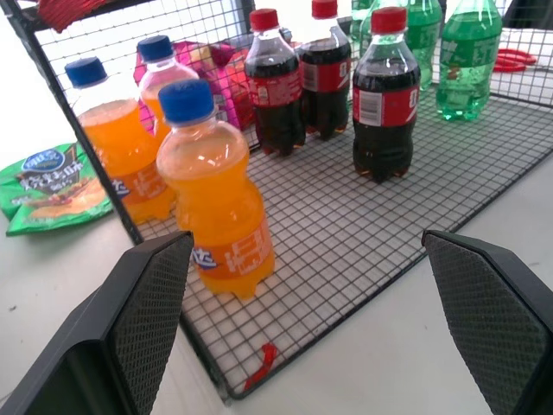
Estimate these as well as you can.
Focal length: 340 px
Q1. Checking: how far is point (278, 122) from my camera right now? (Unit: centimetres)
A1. approximately 39.2 cm

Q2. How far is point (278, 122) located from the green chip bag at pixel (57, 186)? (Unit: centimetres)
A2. approximately 29.3 cm

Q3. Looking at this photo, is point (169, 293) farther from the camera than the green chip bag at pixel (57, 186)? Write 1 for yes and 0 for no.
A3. 0

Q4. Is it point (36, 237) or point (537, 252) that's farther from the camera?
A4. point (36, 237)

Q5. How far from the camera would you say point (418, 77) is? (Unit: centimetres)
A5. approximately 30.3 cm

